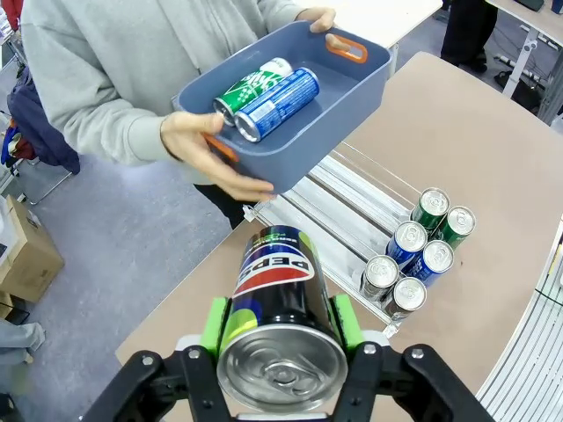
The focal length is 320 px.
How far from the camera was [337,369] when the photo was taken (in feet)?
0.342

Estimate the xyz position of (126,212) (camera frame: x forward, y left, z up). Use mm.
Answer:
(1796, 968, 3)

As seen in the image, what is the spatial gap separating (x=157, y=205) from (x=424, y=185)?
1553 mm

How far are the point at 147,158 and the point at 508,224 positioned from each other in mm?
719

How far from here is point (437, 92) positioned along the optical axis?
0.761m

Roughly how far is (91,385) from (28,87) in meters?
1.856

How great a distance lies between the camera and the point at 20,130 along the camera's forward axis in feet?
4.987

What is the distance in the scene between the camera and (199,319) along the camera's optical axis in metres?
0.583

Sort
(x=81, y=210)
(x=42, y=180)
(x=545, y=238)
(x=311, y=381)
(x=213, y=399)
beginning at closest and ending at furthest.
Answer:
(x=213, y=399)
(x=311, y=381)
(x=545, y=238)
(x=81, y=210)
(x=42, y=180)

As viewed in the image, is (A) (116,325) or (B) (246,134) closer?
(B) (246,134)

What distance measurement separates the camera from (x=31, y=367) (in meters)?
1.374

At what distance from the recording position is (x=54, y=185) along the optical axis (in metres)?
1.997

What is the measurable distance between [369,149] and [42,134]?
80.28 inches

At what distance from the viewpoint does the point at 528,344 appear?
57.1cm

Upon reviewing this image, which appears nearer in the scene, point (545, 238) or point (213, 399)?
point (213, 399)

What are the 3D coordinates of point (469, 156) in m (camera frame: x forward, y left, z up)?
(0.665, -0.450, 0.137)

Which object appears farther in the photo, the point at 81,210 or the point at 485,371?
the point at 81,210

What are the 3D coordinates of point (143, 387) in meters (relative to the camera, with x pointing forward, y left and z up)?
(0.085, 0.045, -0.057)

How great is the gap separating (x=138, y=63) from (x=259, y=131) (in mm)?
243

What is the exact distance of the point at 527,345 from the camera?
570mm

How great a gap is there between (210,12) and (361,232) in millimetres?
499

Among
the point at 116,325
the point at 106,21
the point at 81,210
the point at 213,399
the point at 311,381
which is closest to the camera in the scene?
the point at 213,399

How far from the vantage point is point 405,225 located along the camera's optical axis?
1.544 ft
